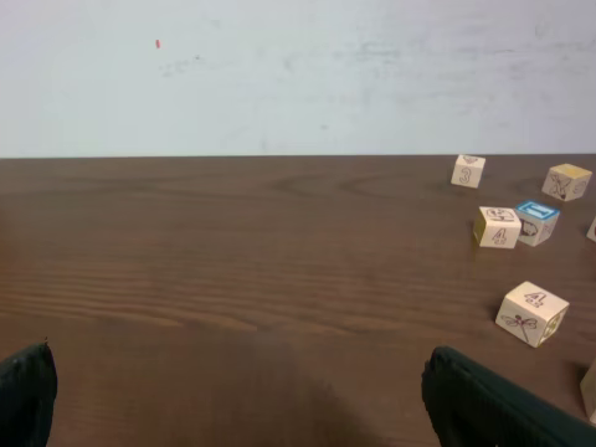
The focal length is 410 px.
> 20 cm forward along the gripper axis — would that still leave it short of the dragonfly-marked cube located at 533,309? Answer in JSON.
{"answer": false}
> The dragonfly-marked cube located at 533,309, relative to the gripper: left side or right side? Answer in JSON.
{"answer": "right"}
